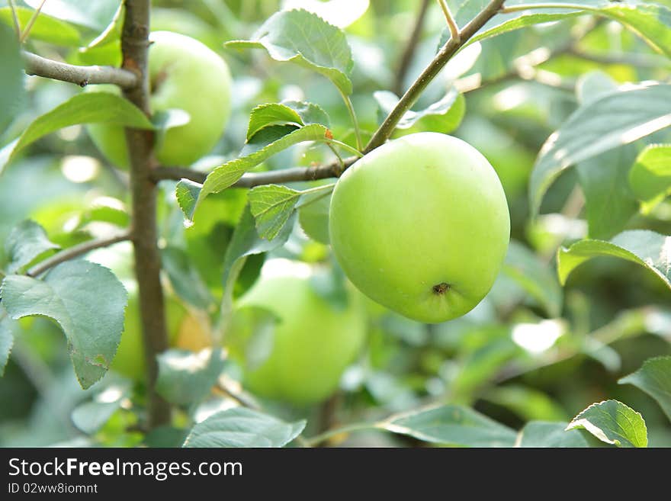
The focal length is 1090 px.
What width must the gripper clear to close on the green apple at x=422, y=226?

Probably around 6.8 cm.

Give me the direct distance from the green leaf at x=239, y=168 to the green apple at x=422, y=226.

I get 7.2 cm.

